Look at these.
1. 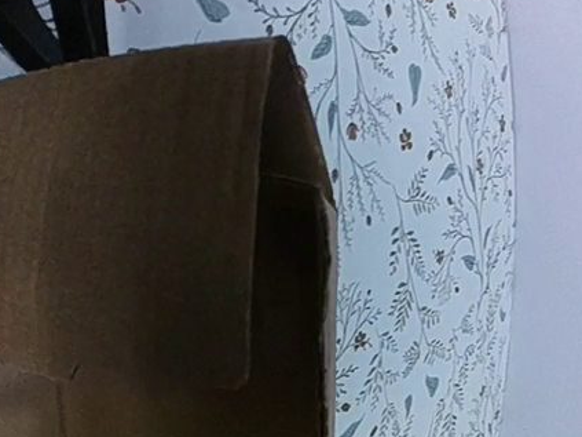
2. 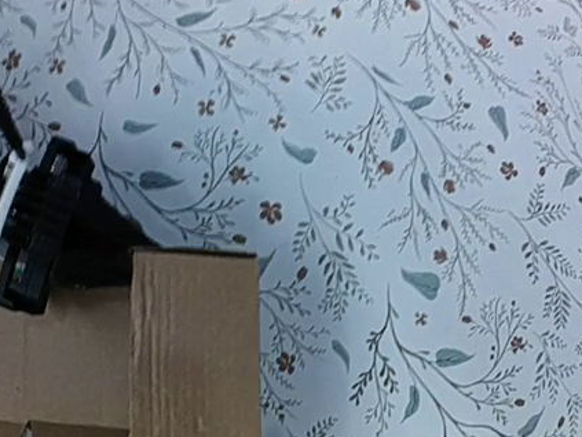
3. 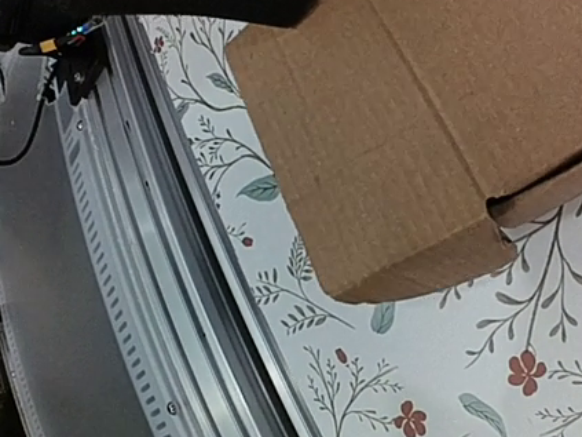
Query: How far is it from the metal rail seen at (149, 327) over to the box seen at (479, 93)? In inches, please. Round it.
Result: 12 inches
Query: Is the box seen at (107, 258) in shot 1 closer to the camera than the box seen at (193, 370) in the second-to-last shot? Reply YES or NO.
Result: YES
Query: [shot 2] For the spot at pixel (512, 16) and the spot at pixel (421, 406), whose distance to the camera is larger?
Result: the spot at pixel (512, 16)
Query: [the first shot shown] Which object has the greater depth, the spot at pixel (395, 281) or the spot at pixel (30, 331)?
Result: the spot at pixel (395, 281)
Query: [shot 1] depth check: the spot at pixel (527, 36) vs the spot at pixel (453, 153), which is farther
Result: the spot at pixel (527, 36)
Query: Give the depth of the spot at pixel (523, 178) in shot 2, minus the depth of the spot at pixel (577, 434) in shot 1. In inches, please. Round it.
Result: -4 inches
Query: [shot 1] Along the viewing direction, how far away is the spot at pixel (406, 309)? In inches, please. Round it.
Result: 14 inches
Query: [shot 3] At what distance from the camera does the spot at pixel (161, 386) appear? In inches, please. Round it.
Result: 13 inches
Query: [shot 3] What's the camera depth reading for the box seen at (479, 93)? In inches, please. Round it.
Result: 5 inches
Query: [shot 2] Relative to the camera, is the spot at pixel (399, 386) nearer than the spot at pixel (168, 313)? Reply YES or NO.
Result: NO
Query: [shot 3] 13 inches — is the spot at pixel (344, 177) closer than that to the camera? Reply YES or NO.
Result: YES
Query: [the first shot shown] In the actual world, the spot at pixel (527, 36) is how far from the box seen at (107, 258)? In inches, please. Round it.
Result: 20 inches
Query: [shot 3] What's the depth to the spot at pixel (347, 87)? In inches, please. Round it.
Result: 6 inches
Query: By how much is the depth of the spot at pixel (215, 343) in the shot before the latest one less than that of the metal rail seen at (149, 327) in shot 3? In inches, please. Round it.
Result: 6 inches
